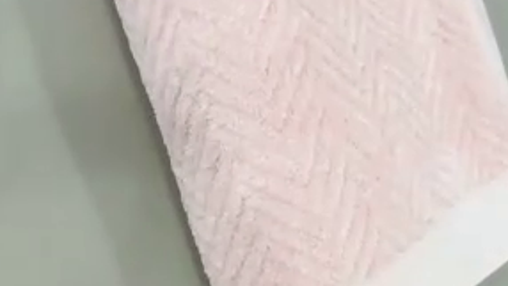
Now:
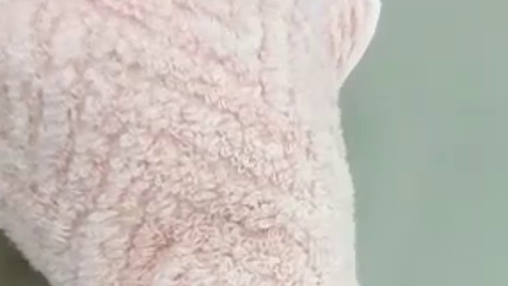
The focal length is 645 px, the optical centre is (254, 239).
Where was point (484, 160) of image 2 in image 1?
out of view
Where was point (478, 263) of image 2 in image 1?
out of view
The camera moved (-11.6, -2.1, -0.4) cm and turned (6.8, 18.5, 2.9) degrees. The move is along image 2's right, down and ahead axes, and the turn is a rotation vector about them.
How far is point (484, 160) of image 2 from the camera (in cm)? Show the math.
Match in image 1: out of view, so can't triangulate
Depth by eye ≈ 50.6 cm
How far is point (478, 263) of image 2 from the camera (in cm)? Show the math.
Match in image 1: out of view, so can't triangulate
Depth by eye ≈ 47.9 cm
